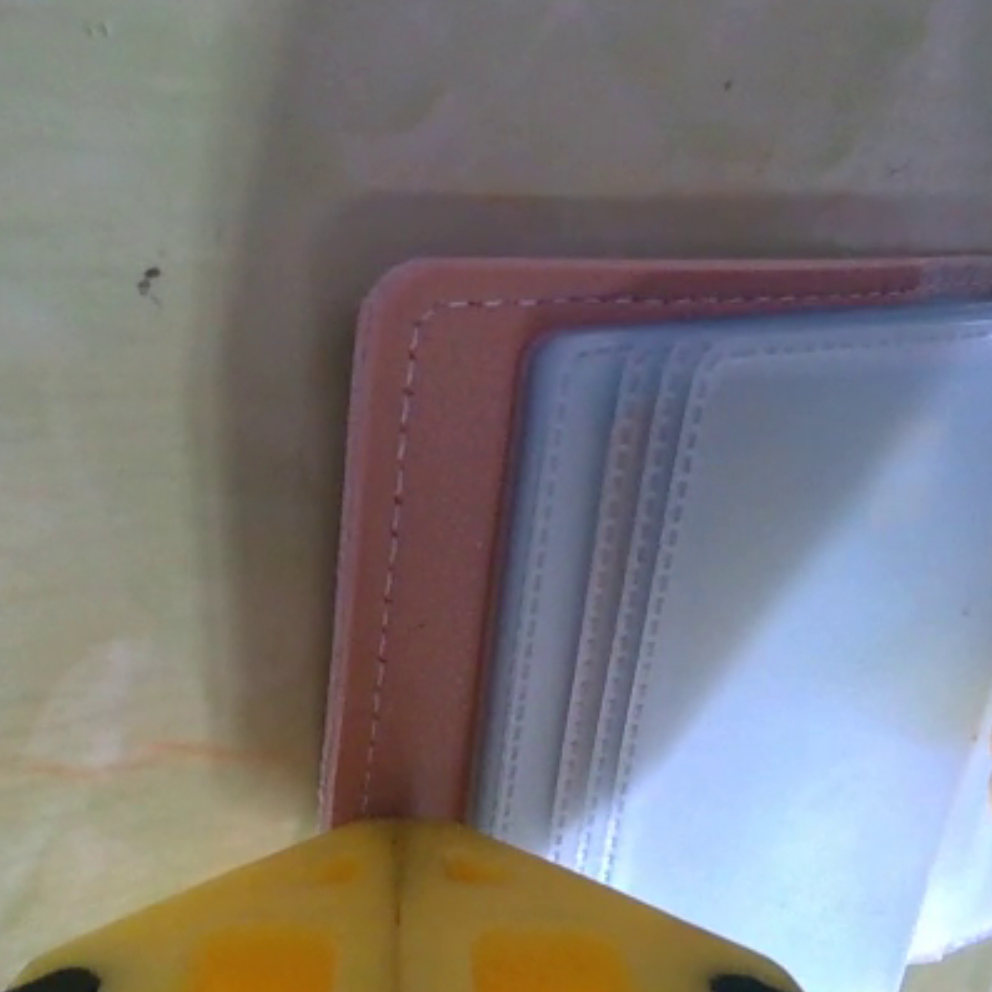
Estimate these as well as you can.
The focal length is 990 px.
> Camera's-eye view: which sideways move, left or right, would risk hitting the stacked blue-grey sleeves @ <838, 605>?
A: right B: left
A
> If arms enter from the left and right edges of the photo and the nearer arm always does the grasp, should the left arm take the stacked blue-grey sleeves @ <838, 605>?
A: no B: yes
A
